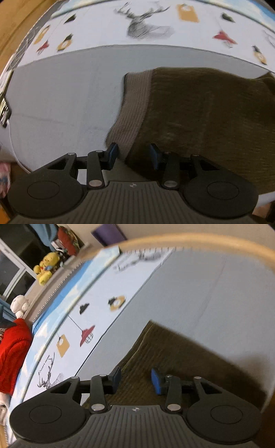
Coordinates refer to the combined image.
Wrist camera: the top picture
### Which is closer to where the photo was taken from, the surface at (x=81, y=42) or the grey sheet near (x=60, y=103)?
grey sheet near (x=60, y=103)

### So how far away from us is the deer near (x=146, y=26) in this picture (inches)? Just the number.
11.1

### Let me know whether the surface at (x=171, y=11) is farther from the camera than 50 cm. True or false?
False

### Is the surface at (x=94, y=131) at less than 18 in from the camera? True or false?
True

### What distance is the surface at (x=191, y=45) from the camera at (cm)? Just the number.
24.3

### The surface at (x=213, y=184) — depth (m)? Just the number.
0.053

